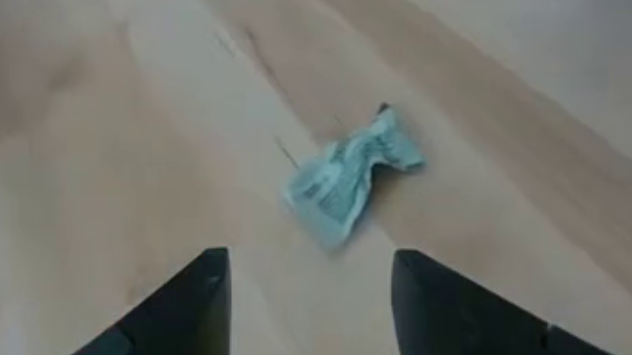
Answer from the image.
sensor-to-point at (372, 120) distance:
23 cm
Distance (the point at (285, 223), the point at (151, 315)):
14 cm
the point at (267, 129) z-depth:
24 cm
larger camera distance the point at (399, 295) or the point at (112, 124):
the point at (112, 124)
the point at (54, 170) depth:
26 cm
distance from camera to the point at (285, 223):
21 cm
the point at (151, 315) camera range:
8 cm
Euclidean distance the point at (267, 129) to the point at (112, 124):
8 cm
